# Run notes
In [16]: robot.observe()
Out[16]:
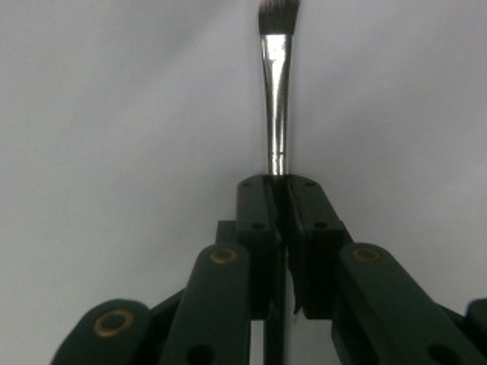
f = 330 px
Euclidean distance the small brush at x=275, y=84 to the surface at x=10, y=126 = 0.08 meters
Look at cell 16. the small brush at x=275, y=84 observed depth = 0.10 meters
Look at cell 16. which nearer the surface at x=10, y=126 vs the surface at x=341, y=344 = The surface at x=341, y=344
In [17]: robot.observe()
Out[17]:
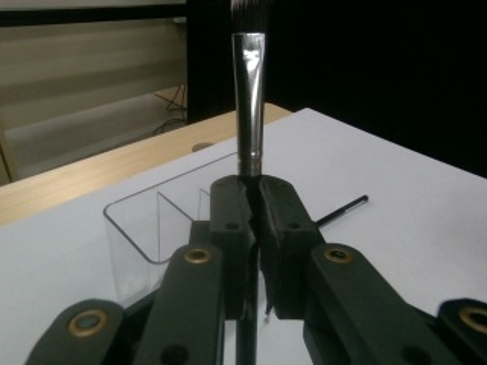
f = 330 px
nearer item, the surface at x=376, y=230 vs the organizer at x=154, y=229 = The organizer at x=154, y=229
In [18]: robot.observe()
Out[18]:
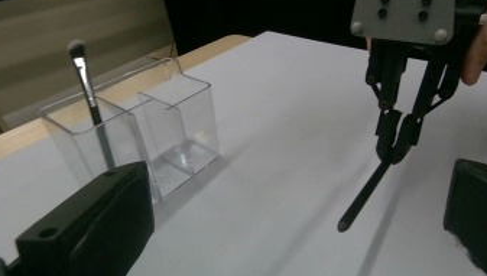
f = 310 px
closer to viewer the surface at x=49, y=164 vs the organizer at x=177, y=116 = The organizer at x=177, y=116
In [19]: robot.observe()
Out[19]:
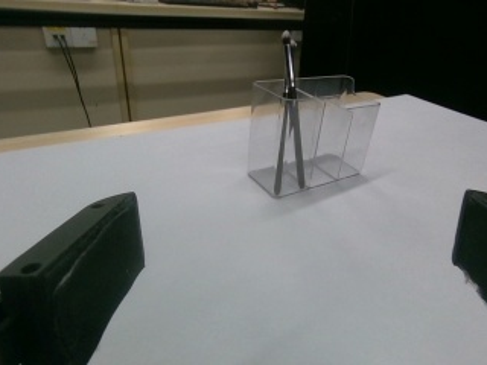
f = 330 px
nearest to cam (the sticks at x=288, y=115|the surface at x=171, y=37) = The sticks at x=288, y=115
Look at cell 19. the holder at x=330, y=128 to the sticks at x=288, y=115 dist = 0.06 meters
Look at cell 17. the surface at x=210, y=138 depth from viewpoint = 0.55 meters
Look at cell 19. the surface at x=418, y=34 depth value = 1.10 meters
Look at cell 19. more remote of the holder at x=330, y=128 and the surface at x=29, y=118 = The surface at x=29, y=118
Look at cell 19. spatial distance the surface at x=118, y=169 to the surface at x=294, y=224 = 0.20 meters
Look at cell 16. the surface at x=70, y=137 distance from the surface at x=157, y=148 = 0.03 meters
